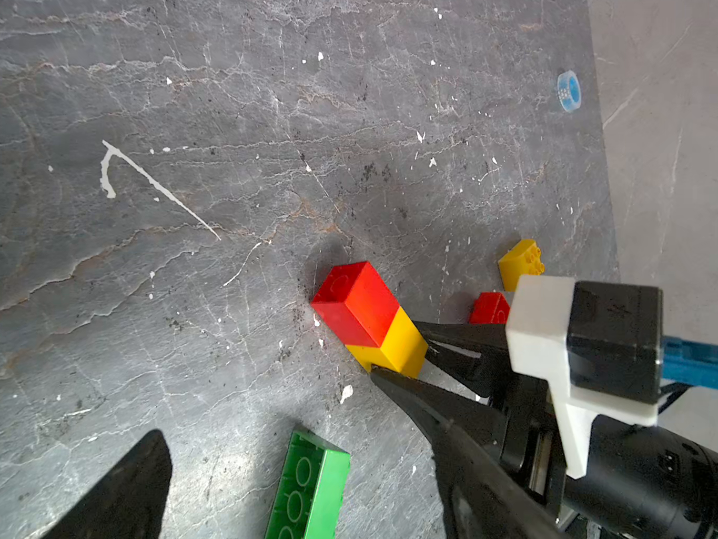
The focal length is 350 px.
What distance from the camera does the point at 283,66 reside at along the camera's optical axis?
0.216 m

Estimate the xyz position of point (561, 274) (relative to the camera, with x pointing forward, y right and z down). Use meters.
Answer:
(0.501, 0.253, 0.004)

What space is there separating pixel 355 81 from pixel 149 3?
14.4 cm

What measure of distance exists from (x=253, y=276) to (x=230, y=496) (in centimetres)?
10.8

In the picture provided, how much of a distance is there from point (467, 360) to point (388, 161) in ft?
0.487

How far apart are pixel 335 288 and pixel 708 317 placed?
0.713 m

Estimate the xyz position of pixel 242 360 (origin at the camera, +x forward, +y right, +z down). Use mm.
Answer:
(188, -65, 47)

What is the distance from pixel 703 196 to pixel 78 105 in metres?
0.833

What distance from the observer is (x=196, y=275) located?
6.77 inches

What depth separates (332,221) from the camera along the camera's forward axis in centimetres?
23.8

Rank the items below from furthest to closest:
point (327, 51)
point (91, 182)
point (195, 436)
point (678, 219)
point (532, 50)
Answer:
point (678, 219)
point (532, 50)
point (327, 51)
point (195, 436)
point (91, 182)

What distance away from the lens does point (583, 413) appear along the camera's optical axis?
0.607 ft

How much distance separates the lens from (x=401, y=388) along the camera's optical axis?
22.1cm

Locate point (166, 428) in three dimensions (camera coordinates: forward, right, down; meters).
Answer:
(0.159, -0.093, 0.071)

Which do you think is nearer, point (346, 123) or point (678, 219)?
point (346, 123)

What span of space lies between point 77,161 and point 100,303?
61 millimetres

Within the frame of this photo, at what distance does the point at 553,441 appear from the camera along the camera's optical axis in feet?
0.689

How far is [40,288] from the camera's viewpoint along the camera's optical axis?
0.416 ft

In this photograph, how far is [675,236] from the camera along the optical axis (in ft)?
2.201

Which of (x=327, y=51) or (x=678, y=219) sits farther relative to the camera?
(x=678, y=219)

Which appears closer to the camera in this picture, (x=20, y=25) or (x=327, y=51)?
(x=20, y=25)

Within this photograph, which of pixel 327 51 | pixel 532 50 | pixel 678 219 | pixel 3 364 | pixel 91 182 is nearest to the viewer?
pixel 3 364

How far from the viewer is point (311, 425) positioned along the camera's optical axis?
21.8cm
